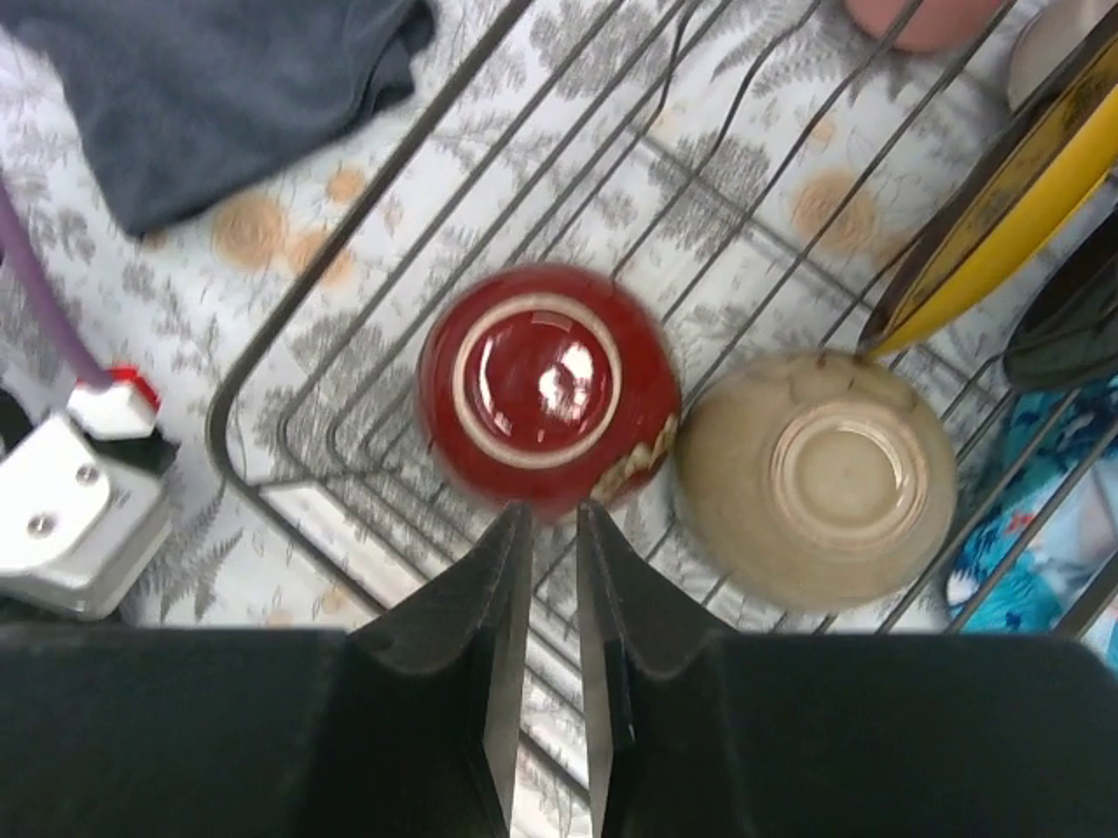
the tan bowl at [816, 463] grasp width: 10 cm
